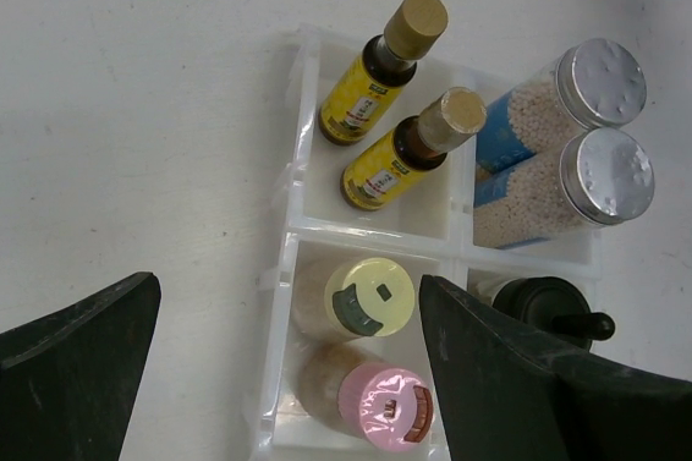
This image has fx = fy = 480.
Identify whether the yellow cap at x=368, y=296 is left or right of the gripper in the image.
right
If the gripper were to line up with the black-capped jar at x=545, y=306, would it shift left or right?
right
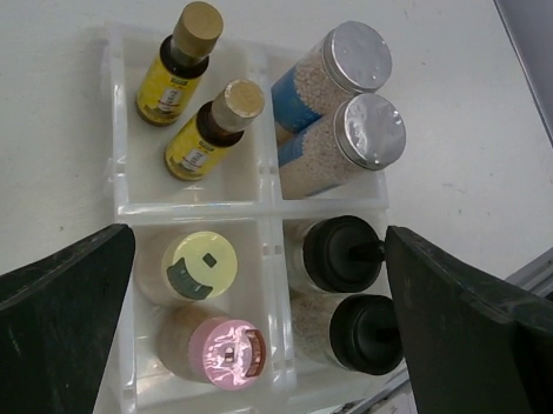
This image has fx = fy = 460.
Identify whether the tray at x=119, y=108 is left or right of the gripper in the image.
left
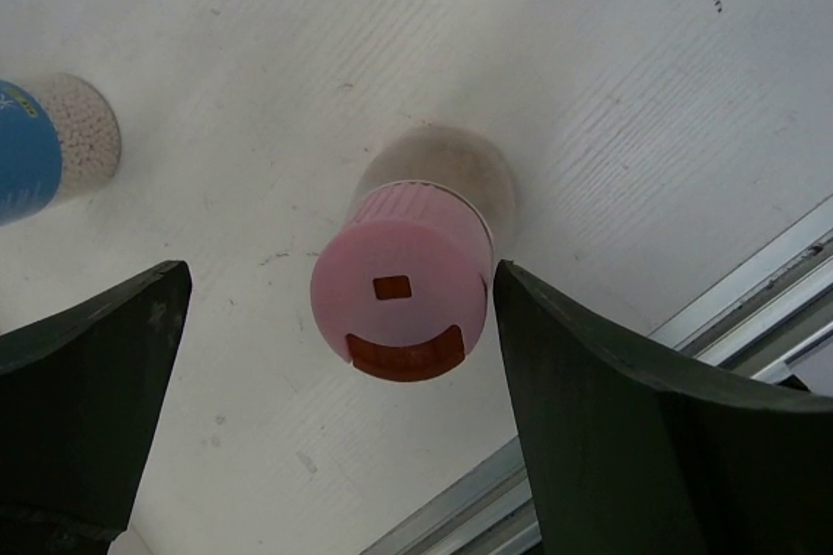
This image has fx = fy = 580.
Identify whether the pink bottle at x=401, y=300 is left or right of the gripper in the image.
right
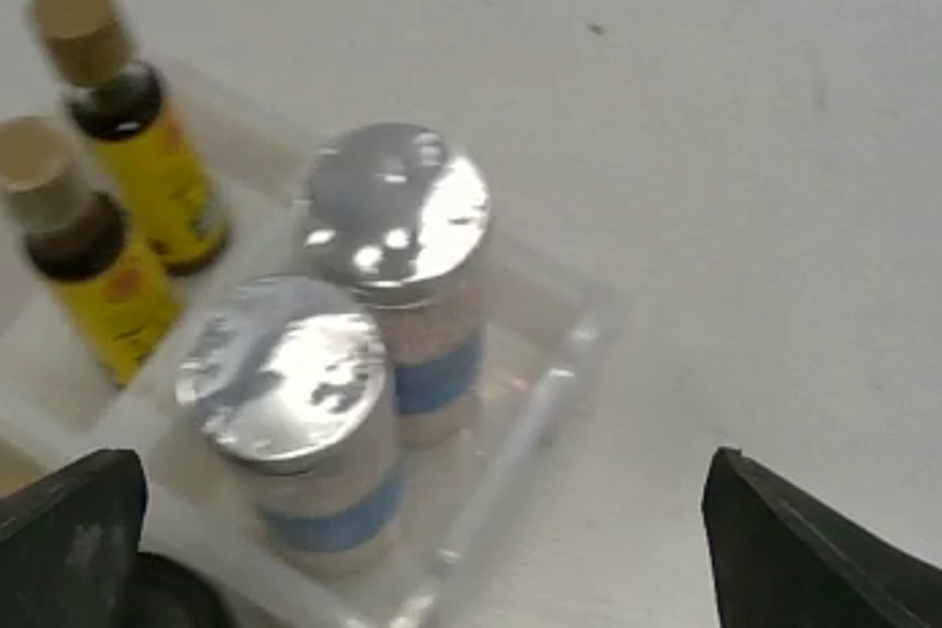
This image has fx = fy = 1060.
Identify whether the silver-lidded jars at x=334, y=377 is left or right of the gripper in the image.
left
